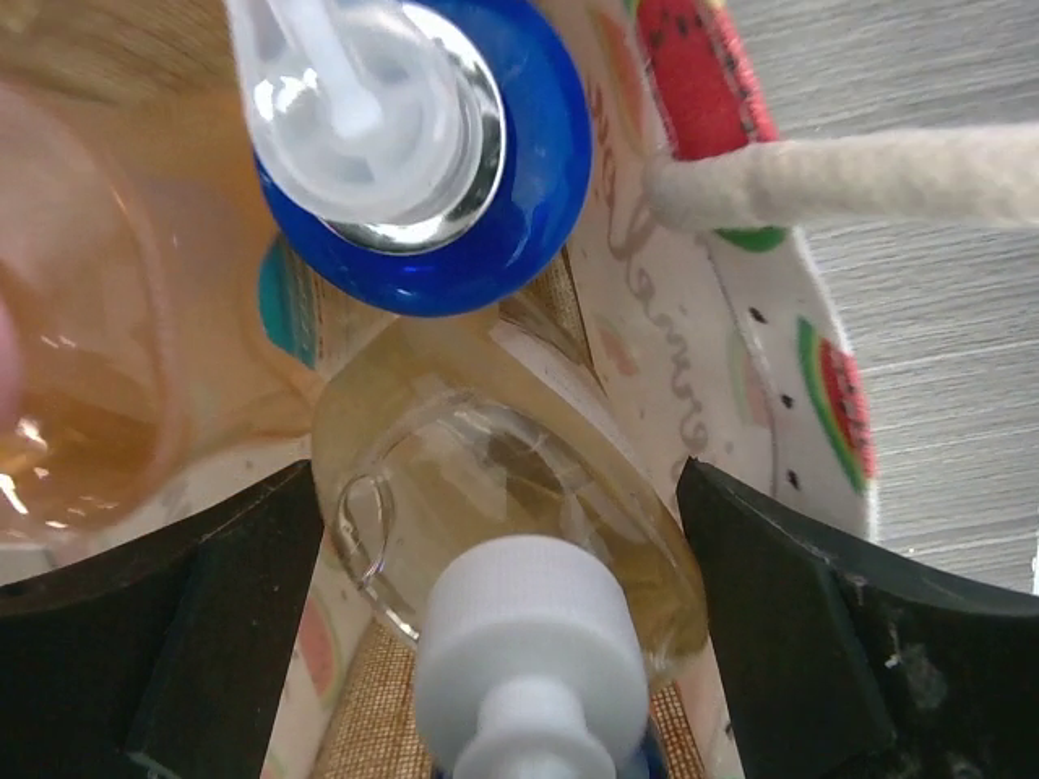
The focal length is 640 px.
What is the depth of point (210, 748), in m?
0.094
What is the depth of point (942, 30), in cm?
21.8
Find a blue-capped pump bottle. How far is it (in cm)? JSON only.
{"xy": [419, 130], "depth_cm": 6.1}
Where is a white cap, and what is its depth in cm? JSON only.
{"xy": [531, 690], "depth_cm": 7.2}
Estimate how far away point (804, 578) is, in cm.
8.6
